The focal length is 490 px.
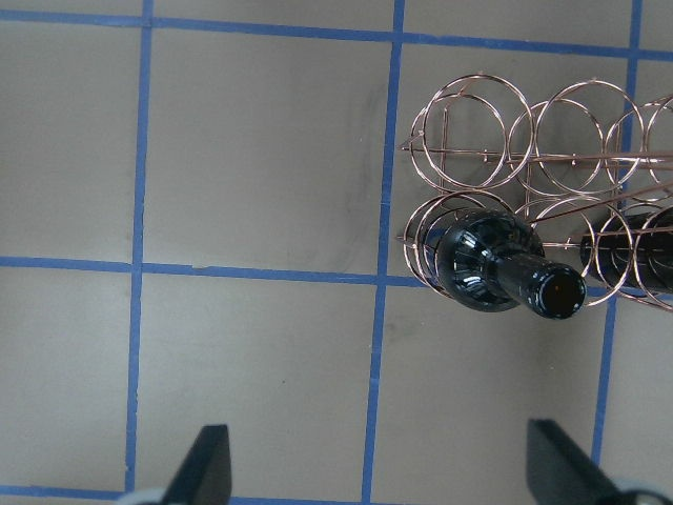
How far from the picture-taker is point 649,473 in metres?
0.515

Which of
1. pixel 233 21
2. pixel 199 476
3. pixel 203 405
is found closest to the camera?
pixel 199 476

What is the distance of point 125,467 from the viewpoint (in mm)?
502

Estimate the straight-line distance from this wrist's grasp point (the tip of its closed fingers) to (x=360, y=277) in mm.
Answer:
334

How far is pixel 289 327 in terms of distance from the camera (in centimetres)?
49.5

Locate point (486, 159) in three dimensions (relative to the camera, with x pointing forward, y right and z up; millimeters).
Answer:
(482, 147, 94)

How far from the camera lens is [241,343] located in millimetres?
495

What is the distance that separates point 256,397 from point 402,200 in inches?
9.80

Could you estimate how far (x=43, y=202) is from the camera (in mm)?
479

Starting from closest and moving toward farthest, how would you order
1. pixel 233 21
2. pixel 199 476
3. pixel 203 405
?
pixel 199 476
pixel 233 21
pixel 203 405

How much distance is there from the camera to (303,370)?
49.8 cm

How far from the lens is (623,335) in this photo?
503mm

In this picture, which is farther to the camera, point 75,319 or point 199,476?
point 75,319

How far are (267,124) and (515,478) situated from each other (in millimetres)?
444

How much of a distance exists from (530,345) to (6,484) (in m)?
0.559

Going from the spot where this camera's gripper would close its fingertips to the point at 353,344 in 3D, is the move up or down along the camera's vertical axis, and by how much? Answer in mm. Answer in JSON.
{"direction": "down", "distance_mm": 34}

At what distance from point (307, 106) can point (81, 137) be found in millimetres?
222

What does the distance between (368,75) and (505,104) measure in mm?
137

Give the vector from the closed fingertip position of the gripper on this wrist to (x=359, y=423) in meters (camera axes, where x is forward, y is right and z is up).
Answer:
(0.343, 0.010, -0.116)

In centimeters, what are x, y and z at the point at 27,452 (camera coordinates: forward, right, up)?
(49.8, -31.8, -20.4)

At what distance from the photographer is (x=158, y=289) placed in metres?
0.489

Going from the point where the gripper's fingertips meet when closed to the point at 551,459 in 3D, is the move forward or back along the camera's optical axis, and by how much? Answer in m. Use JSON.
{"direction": "back", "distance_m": 0.032}

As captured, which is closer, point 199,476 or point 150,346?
point 199,476

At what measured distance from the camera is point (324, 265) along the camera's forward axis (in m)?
0.490

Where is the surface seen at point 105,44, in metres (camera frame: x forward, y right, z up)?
(0.467, -0.223, 0.201)

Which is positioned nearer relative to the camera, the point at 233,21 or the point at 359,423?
the point at 233,21

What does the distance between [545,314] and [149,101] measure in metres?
0.408
